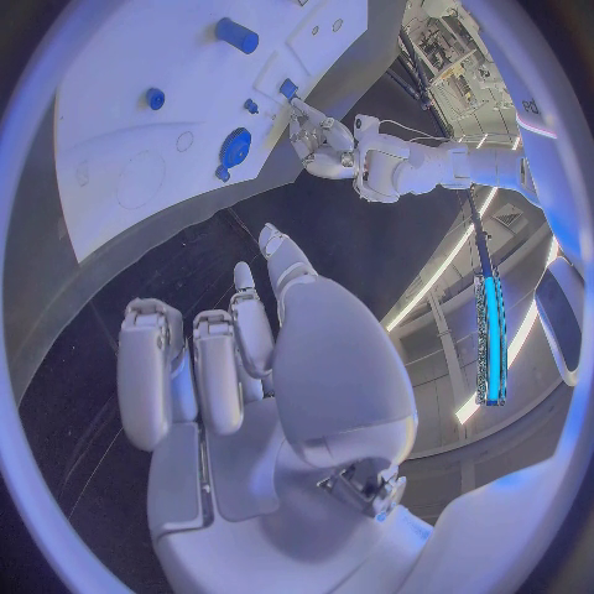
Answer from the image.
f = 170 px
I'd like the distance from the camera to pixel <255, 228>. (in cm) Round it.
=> Depth: 93cm.
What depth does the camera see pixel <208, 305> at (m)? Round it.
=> About 0.73m from the camera.
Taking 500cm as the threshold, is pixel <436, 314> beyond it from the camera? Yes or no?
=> No
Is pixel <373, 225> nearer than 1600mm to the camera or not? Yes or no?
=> Yes
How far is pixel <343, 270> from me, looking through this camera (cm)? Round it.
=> Its depth is about 114cm.
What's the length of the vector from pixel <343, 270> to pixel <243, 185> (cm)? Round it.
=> Looks like 91cm.
